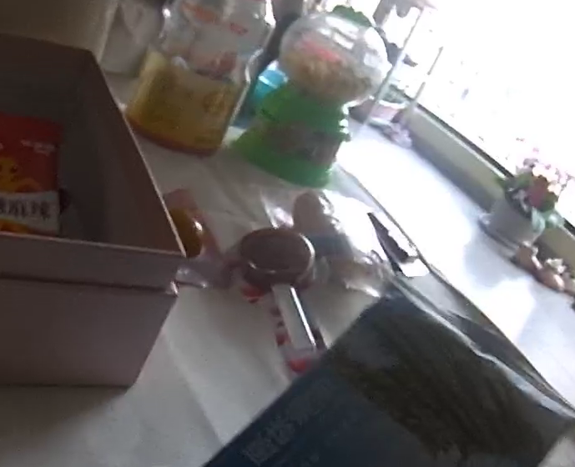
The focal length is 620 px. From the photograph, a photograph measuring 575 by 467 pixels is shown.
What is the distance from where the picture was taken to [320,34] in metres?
0.488

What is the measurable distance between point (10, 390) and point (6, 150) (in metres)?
0.122

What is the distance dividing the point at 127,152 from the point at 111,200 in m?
0.024

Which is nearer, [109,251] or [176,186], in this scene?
[109,251]

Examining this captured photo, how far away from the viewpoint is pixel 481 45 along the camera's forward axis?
3288 mm

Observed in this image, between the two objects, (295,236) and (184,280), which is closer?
(184,280)

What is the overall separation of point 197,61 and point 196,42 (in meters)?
0.014

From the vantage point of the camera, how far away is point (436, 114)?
357.7 centimetres

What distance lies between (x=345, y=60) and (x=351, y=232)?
0.163m

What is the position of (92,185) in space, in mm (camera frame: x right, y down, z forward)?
(-97, -26, 305)

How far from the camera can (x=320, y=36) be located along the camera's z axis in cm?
48.8

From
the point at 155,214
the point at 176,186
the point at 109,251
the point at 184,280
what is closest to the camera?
the point at 109,251

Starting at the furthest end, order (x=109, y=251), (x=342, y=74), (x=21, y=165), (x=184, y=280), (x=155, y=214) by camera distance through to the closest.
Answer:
(x=342, y=74), (x=184, y=280), (x=21, y=165), (x=155, y=214), (x=109, y=251)

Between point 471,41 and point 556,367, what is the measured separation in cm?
202.6

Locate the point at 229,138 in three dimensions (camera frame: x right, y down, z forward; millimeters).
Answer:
(-49, -83, 541)

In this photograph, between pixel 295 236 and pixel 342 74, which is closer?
pixel 295 236

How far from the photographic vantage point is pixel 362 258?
15.48 inches

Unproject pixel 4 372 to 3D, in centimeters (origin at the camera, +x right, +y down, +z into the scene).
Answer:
(-10.1, 4.8, 20.5)

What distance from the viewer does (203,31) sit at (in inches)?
17.08

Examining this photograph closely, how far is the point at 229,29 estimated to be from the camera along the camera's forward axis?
1.433 feet

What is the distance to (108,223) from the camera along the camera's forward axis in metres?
0.280

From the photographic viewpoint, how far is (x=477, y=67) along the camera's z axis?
3328 mm

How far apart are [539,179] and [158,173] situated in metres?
2.731
